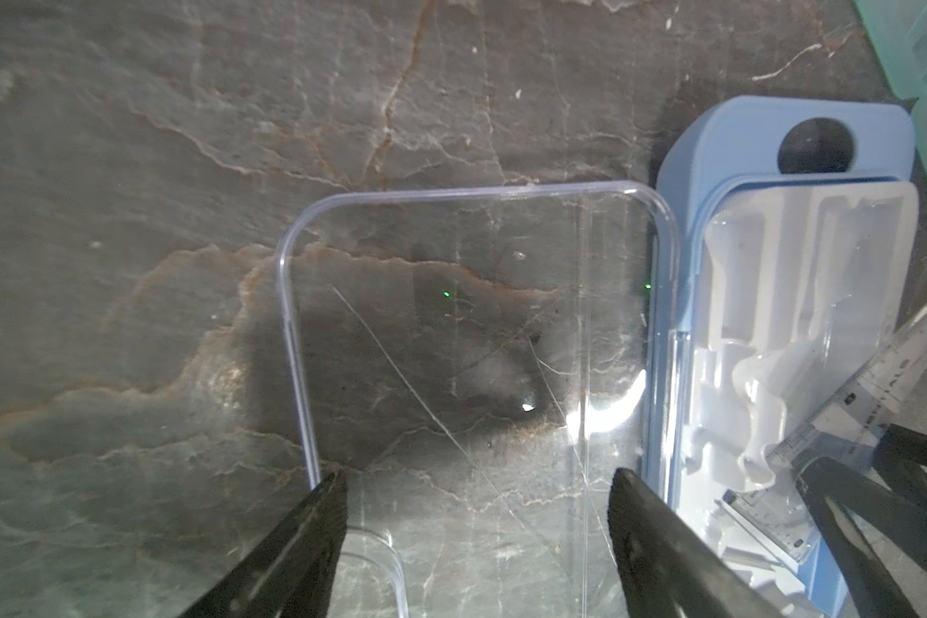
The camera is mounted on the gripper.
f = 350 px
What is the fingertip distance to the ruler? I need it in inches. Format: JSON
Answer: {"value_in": 5.5}
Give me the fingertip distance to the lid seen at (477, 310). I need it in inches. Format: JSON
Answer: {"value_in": 1.9}
